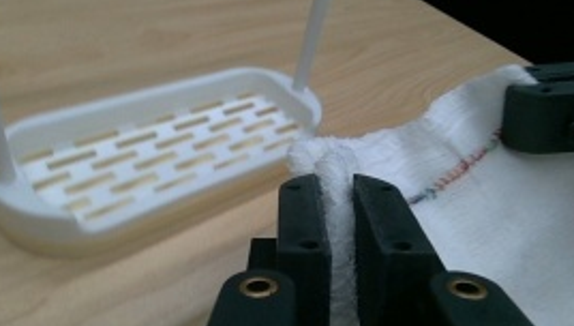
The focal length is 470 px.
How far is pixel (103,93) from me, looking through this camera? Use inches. That's 10.7in.
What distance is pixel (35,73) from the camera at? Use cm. About 27.1cm.
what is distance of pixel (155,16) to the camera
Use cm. Around 35.5cm.
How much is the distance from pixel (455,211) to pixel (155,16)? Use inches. Roughly 11.4in in a straight line.
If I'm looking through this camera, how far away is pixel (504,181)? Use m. It's 0.150m away.
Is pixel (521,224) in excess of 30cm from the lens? no
